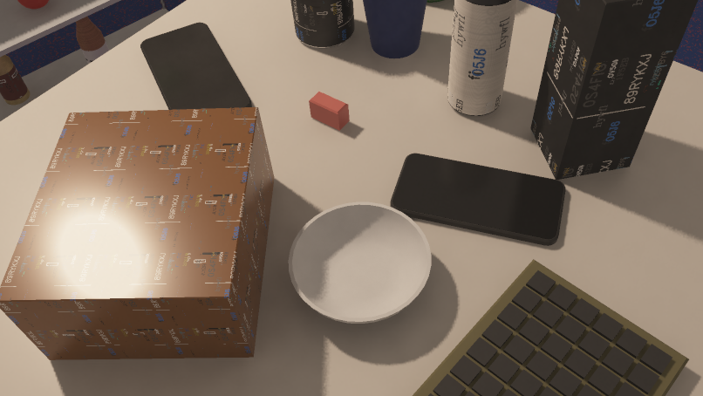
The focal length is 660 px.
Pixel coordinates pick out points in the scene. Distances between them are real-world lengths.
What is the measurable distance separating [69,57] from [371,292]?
1552 millimetres

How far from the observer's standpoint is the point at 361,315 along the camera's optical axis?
507 mm

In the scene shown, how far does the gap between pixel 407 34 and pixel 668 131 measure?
0.884ft

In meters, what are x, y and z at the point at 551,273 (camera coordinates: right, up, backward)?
(0.156, -0.059, -0.515)

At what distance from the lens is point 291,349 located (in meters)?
0.50

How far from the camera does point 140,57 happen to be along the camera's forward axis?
733 millimetres

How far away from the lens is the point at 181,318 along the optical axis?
0.45 m

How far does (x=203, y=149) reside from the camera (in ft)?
1.69

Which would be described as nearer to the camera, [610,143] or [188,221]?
[188,221]

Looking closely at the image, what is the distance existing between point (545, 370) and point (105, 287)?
0.31 metres

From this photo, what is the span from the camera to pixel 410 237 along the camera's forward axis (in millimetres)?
537

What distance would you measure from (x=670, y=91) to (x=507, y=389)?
0.37 m

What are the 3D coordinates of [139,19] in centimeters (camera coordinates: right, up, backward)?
(-60.5, 50.8, -190.0)

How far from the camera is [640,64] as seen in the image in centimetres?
49.7

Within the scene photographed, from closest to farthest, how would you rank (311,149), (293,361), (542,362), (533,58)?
(542,362) → (293,361) → (311,149) → (533,58)

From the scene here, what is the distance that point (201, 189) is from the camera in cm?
48.9

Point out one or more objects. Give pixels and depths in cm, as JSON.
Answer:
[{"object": "can", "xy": [481, 46], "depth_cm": 57.7}, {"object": "box", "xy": [606, 71], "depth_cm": 49.7}, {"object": "bowl", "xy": [359, 262], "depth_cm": 54.3}, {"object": "phone", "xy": [481, 198], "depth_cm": 57.2}]
